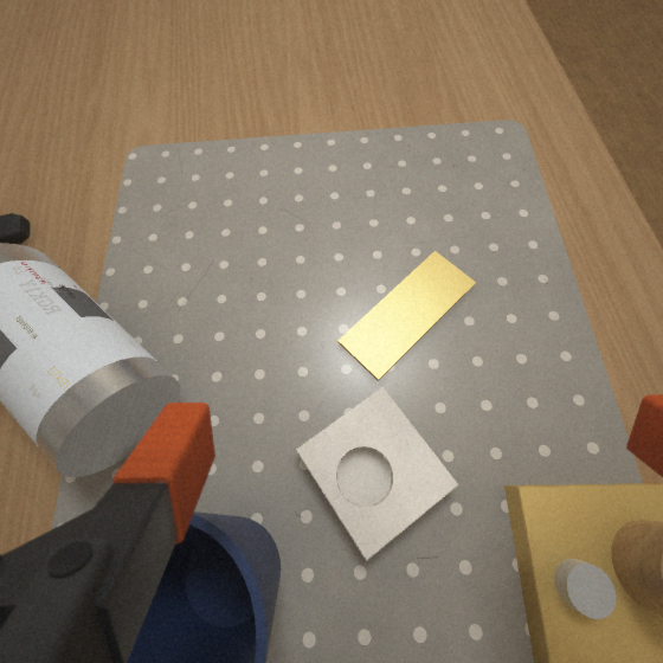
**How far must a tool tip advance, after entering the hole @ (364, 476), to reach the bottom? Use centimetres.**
about 1.0cm

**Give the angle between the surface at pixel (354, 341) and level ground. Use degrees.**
about 0 deg

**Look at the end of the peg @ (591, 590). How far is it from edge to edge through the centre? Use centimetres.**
about 2.0cm

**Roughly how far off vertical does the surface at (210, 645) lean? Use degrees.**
about 7 deg

